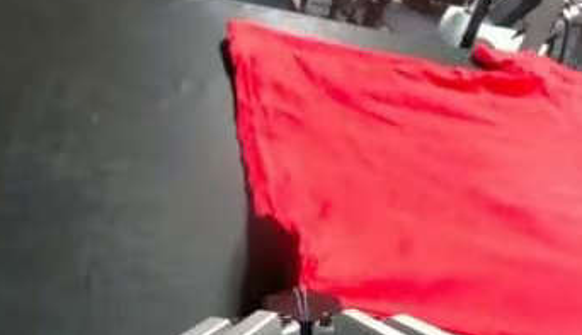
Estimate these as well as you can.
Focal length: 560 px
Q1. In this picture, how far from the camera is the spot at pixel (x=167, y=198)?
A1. 12.5 inches

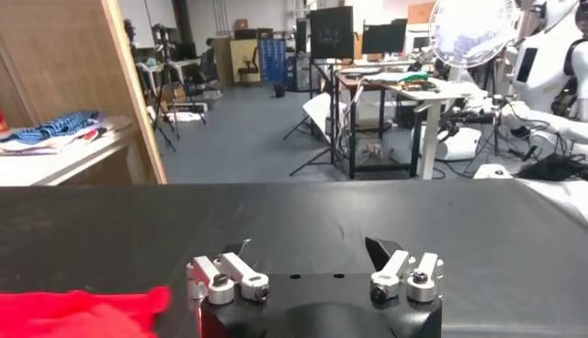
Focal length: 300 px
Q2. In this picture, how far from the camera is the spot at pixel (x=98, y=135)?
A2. 41.8 inches

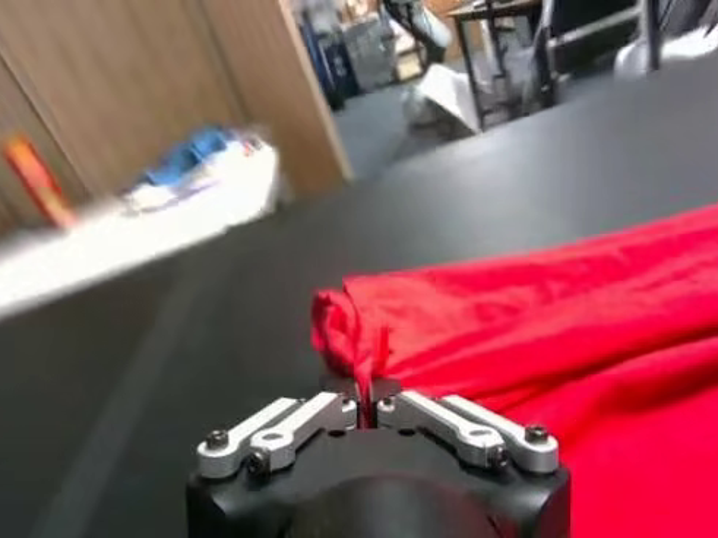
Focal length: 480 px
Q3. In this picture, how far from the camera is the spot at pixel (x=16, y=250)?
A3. 39.4 inches

